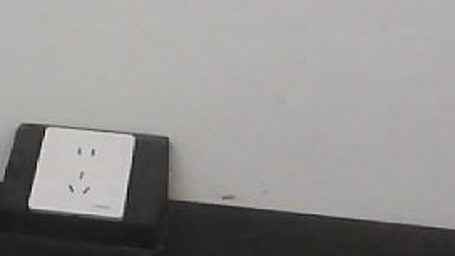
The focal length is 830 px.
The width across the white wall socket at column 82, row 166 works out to 84 mm.
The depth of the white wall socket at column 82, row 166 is 755 mm.
